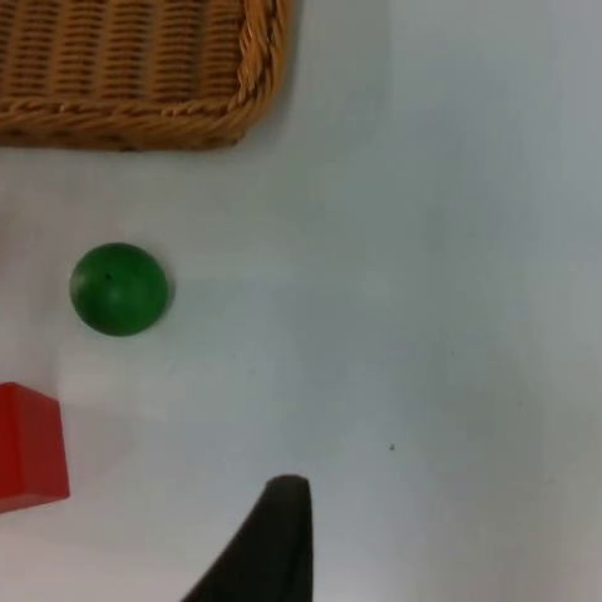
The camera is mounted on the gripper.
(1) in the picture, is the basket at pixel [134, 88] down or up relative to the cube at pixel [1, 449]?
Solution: Up
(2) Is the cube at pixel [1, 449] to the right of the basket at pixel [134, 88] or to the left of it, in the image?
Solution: Left
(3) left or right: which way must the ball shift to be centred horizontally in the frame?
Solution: Right
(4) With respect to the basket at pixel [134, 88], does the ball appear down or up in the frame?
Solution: Down
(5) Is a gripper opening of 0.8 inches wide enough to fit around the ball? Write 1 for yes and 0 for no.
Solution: 0
